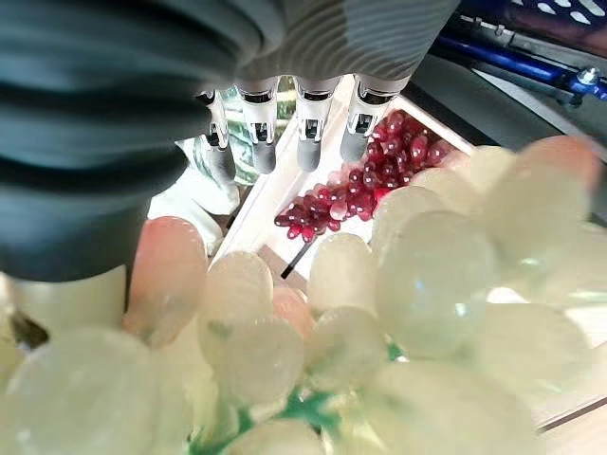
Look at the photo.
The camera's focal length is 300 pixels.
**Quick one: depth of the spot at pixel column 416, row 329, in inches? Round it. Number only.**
3

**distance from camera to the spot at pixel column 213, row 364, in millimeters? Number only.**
76

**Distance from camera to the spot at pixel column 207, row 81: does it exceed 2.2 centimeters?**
yes

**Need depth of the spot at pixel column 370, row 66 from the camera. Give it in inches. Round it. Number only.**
3

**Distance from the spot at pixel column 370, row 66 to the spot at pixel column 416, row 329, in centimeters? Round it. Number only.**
7

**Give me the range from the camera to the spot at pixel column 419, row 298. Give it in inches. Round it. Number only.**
3

